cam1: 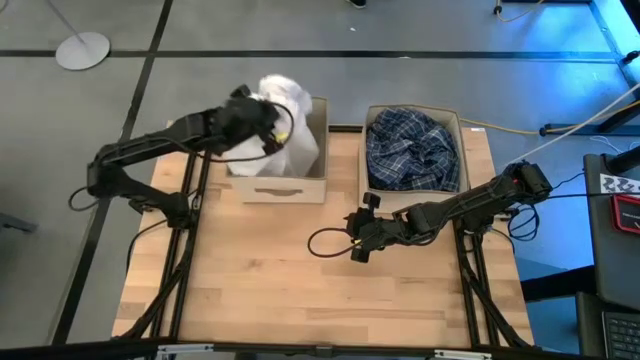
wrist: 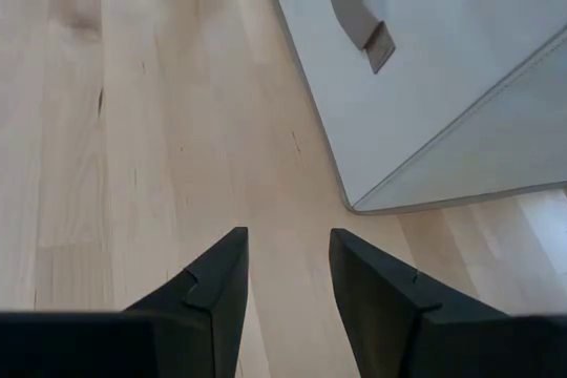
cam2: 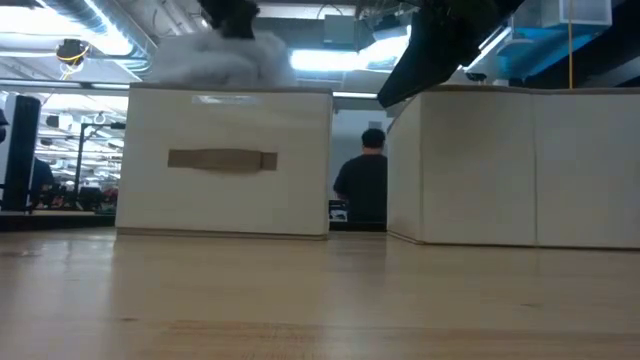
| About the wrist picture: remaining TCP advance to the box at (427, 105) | 0.098 metres. |
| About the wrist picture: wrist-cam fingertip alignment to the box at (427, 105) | Right: 0.083 metres, up: 0.034 metres. |
